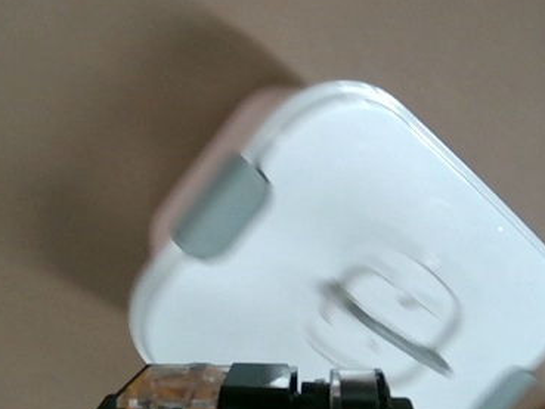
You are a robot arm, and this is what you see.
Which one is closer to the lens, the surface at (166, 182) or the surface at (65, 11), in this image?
The surface at (65, 11)
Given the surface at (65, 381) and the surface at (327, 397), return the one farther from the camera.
The surface at (65, 381)
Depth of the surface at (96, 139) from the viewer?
45.8 cm
